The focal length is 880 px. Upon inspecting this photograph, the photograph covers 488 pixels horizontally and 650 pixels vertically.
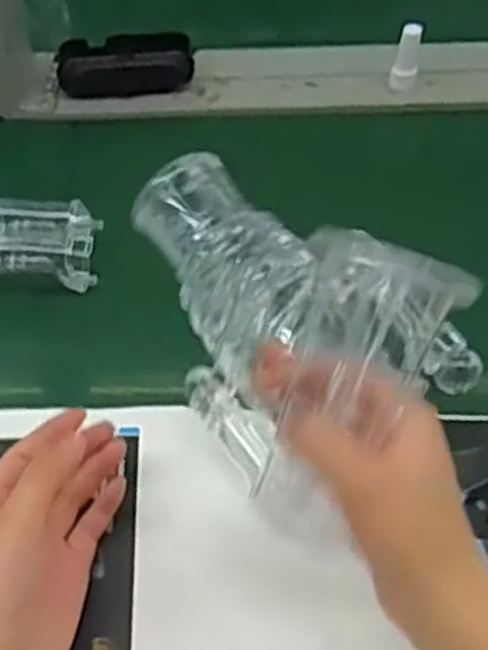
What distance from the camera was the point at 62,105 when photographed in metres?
0.728

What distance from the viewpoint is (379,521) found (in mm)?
361

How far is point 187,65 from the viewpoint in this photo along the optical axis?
73.5 centimetres

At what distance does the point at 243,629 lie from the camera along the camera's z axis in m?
0.441

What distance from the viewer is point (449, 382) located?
43.1 cm

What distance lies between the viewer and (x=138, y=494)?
1.608 feet

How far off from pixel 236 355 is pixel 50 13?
72.4 cm

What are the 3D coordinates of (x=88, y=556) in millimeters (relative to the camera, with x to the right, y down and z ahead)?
(-81, 121, 444)

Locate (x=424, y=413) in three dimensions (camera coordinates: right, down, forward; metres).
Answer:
(0.077, 0.040, 0.392)

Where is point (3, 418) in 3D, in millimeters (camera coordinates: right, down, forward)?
(-150, 58, 533)

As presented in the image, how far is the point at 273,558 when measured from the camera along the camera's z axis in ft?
1.536

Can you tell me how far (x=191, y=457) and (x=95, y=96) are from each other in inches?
14.24

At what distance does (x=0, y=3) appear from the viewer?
656 mm

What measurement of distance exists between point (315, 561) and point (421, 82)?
1.428 ft

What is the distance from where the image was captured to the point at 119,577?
456 mm
